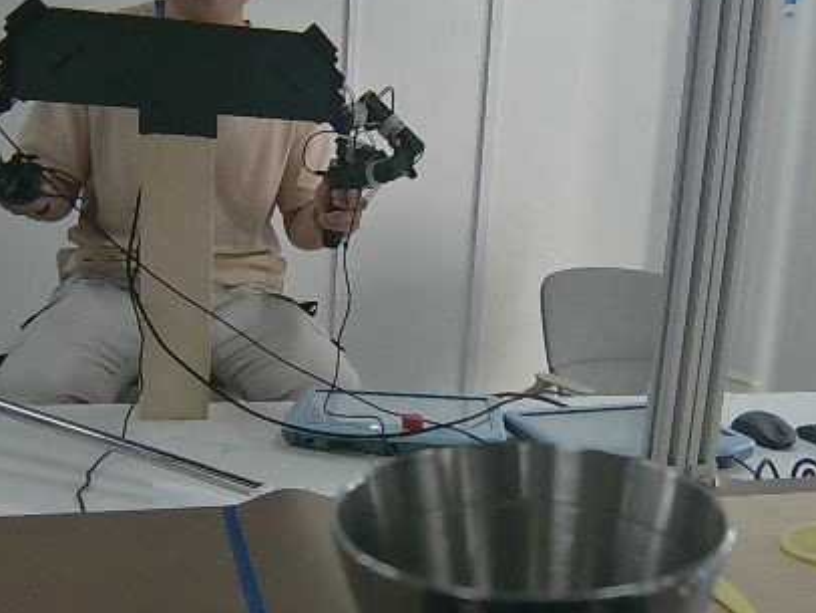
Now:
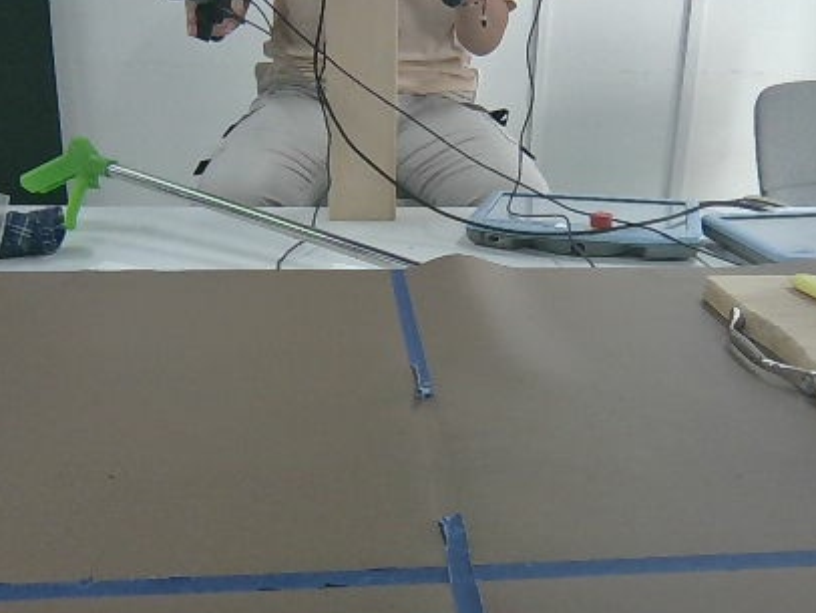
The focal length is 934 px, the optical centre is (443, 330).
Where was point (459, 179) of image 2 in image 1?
[271, 374]
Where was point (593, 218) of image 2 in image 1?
[405, 419]
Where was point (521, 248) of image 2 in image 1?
[337, 449]
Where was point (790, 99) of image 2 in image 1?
[571, 284]
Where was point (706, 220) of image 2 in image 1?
[507, 417]
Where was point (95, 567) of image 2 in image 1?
out of view
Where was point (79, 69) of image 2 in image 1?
out of view
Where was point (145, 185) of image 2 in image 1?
out of view
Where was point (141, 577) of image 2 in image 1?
out of view
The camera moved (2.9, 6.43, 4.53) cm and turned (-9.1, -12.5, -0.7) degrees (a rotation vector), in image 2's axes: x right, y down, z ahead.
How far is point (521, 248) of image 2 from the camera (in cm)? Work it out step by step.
Match in image 1: (337, 449)
Lens distortion: small
Corrected for the turn = (337, 449) rotated by (9.1, 12.5, 0.7) degrees = (542, 299)
Shift in y = 299 - 248 = 51 px
Pixels from centre = 299 - 330 = -31 px
Depth = (focal length × move down - pixels from centre × move ahead) / shift = (934 × 6.43 - (-31) × 4.53) / 51 = (6005.62 - (-140.43)) / 51 = 6146.05 / 51 = 120.5 cm
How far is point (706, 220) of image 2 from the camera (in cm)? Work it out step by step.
Match in image 1: (507, 417)
Lens distortion: small
Corrected for the turn = (507, 417) rotated by (9.1, 12.5, 0.7) degrees = (718, 270)
Shift in y = 270 - 220 = 50 px
Pixels from centre = 270 - 330 = -60 px
Depth = (focal length × move down - pixels from centre × move ahead) / shift = (934 × 6.43 - (-60) × 4.53) / 50 = (6005.62 - (-271.8)) / 50 = 6277.42 / 50 = 125.5 cm
